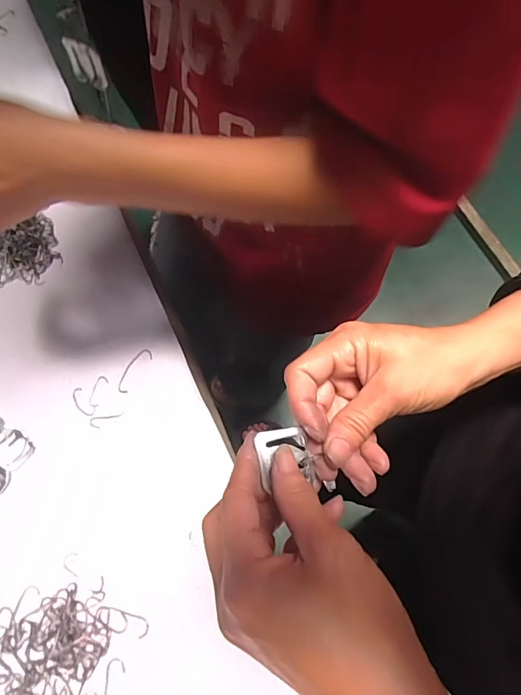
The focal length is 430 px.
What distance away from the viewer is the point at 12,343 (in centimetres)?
44.5

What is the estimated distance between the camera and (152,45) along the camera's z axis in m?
0.360

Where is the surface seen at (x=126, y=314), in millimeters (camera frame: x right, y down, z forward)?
(-141, -35, 457)

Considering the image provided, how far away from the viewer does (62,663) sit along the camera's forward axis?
1.145 ft

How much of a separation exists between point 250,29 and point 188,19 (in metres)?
0.044

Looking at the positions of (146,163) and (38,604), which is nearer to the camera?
(146,163)

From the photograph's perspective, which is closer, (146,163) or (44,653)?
(146,163)

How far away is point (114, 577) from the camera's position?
0.372 meters

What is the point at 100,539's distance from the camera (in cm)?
38.4

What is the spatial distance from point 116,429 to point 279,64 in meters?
0.333

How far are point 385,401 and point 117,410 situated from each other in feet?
0.936

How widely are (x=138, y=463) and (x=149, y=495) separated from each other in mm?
32

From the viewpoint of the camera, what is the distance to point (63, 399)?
427 millimetres

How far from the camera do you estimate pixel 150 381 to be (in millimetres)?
433

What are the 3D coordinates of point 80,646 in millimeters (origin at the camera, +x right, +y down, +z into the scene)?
(-147, 244, 353)

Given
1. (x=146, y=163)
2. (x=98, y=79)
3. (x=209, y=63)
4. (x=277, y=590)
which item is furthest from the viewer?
(x=98, y=79)

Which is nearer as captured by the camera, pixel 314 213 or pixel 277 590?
pixel 277 590

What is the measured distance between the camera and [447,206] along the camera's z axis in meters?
0.242

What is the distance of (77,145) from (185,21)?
10.9cm

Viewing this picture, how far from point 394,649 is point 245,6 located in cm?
31.4

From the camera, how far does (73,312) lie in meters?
0.457

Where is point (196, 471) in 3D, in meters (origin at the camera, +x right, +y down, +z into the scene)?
(-0.060, 0.116, 0.406)

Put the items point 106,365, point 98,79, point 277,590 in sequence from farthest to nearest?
point 106,365
point 98,79
point 277,590
